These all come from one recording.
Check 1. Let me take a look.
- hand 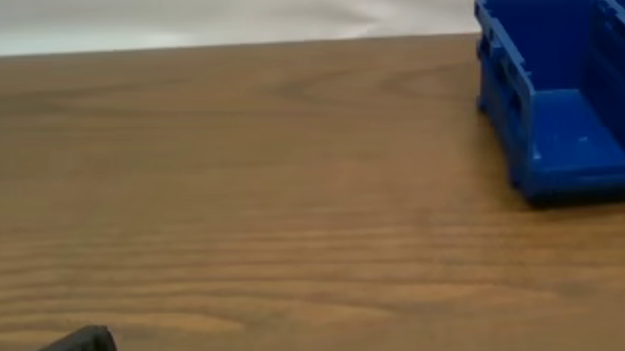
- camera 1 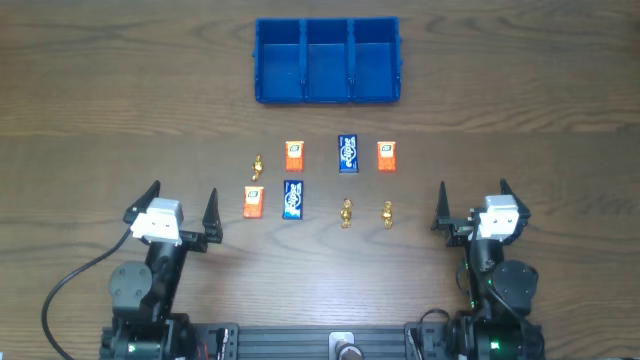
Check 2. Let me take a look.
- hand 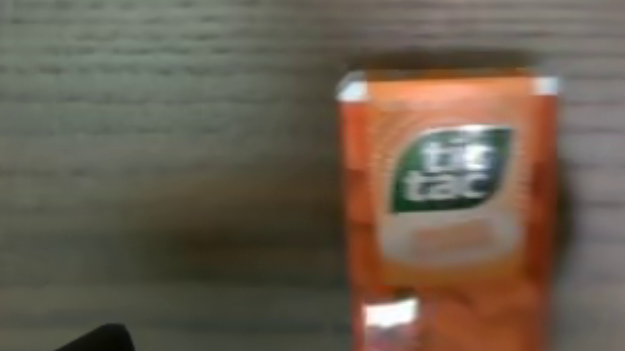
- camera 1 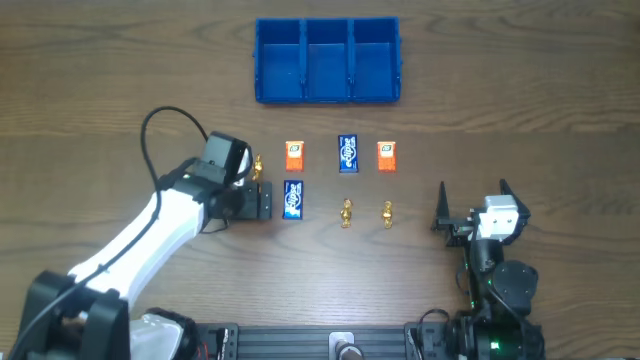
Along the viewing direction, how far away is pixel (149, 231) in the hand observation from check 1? 15.8 in
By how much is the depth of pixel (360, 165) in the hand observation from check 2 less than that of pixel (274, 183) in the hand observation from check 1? 12.8 in
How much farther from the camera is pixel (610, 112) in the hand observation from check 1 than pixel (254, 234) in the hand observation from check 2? 11.9 in
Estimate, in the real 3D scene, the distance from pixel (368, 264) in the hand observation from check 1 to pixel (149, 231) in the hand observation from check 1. 5.3 in
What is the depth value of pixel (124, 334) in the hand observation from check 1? 13.2 in
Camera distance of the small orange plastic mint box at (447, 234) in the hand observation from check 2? 4.1 in
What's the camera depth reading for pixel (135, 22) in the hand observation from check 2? 4.3 in
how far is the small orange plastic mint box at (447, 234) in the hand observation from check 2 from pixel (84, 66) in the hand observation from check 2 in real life 2.6 in
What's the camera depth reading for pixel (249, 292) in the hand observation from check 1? 13.8 in
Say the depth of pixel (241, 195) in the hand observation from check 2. 4.7 in
